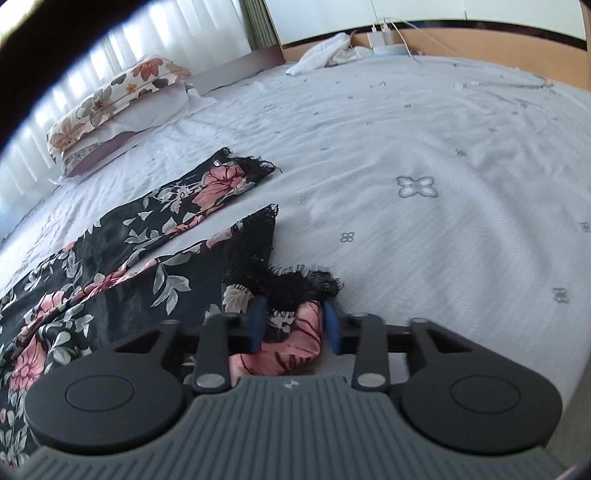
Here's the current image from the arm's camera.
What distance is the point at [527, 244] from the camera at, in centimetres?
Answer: That's 13.4 centimetres.
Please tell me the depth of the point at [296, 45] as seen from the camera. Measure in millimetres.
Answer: The depth is 1241 millimetres.
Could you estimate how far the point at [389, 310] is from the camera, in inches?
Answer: Maybe 5.8 inches.
